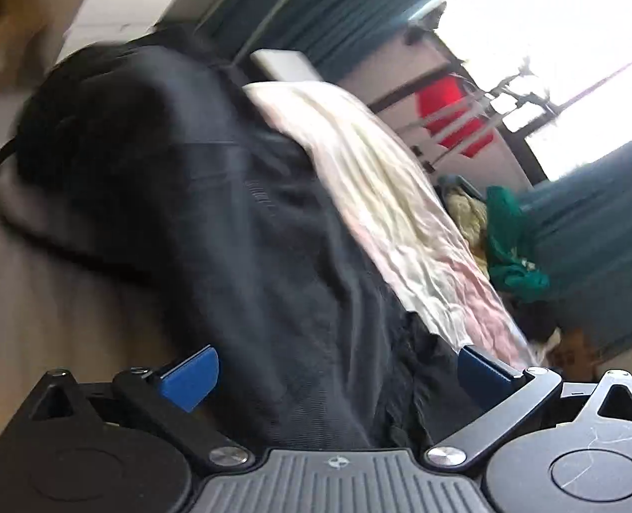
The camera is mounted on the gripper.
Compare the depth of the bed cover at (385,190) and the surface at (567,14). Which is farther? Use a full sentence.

Of the pair the bed cover at (385,190) and the surface at (567,14), the one farther out is the surface at (567,14).

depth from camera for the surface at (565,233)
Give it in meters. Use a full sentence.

Along the camera's viewing axis, the surface at (565,233) is 1.62 m out.

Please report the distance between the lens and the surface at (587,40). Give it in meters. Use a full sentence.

Along the camera's viewing axis, the surface at (587,40) is 1.34 m out.

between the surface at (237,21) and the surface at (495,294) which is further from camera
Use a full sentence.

Of the surface at (237,21) and the surface at (495,294), the more distant from the viewpoint is the surface at (237,21).

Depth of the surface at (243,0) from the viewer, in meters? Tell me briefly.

The surface at (243,0) sits 1.65 m from the camera.

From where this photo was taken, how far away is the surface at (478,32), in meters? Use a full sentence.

Looking through the camera, the surface at (478,32) is about 1.57 m away.

